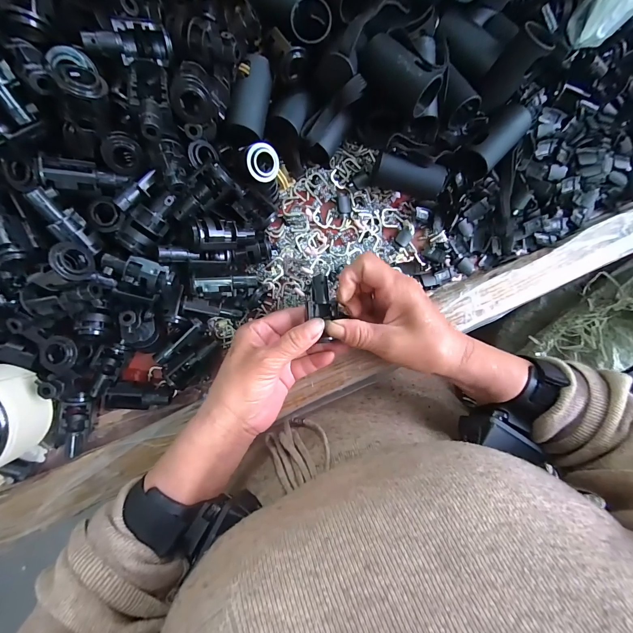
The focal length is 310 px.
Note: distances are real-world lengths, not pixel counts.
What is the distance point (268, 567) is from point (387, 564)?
0.182ft

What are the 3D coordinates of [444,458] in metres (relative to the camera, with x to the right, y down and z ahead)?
(0.075, 0.083, 0.183)

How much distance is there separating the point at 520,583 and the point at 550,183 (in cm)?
31.9

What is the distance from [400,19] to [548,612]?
395 millimetres

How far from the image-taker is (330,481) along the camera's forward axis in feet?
0.637

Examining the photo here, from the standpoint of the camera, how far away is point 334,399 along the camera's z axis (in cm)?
30.8

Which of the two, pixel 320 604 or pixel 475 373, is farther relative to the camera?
pixel 475 373

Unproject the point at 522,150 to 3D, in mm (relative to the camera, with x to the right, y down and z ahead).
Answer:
(193, -156, 293)

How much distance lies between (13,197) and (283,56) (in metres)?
0.224

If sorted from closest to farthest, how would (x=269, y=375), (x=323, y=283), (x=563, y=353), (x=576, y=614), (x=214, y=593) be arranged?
(x=576, y=614)
(x=214, y=593)
(x=269, y=375)
(x=323, y=283)
(x=563, y=353)

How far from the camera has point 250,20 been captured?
23.1cm

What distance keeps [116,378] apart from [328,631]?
243 mm

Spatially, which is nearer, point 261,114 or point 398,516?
point 398,516

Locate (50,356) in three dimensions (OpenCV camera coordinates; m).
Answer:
(-0.204, 0.031, 0.240)

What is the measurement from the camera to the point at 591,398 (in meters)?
0.243

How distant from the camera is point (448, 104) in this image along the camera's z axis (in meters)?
0.271

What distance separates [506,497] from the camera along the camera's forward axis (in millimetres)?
158

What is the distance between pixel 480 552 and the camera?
0.460 feet

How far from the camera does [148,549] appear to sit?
0.200 metres

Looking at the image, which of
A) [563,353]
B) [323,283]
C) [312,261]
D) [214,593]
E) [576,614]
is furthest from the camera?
[563,353]

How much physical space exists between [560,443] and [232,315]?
29.5cm

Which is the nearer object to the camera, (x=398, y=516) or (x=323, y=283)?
(x=398, y=516)

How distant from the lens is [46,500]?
273 mm
